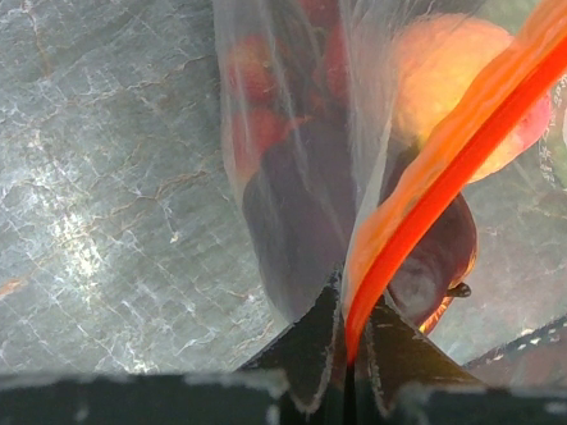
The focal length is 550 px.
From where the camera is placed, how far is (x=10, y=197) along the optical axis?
0.303 metres

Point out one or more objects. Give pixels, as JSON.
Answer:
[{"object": "red-orange zipper strip", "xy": [526, 62]}, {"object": "peach", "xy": [449, 88]}]

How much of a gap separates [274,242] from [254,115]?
0.243 feet

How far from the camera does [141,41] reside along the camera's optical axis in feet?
0.986

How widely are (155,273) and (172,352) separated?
0.164ft

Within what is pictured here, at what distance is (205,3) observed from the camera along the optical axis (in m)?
0.303

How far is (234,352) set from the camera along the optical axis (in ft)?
1.142

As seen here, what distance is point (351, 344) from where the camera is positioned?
0.096 m

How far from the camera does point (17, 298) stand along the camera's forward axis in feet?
1.031

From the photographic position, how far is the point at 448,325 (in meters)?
0.380

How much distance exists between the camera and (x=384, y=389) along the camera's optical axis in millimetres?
72

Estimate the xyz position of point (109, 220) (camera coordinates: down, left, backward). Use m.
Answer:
(0.004, 0.093, -0.316)

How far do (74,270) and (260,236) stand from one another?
10.1 cm

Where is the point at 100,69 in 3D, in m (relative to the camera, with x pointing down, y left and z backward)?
(-0.074, 0.093, -0.300)

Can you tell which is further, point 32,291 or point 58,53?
point 32,291

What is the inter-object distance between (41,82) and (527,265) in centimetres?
33.0

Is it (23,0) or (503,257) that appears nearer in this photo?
(23,0)

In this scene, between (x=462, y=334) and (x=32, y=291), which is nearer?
(x=32, y=291)
